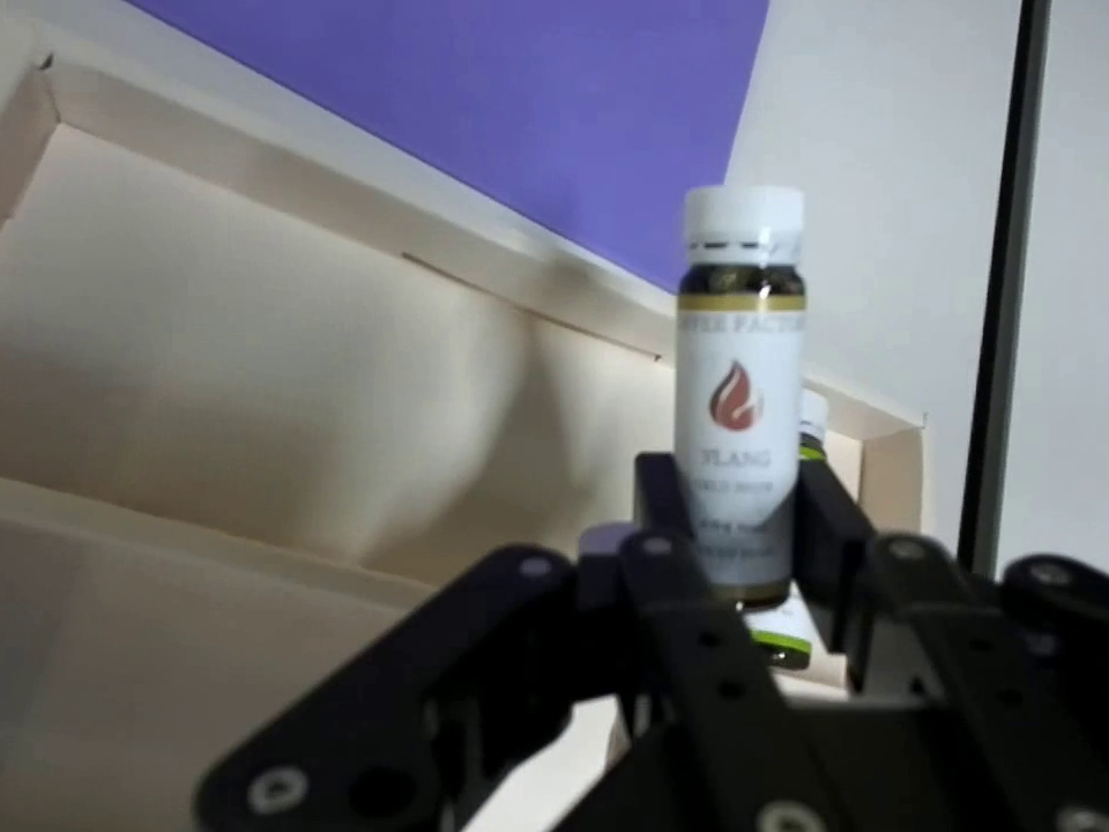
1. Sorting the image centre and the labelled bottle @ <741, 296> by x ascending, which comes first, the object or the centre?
The centre.
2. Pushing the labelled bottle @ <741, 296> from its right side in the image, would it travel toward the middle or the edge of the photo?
The middle.
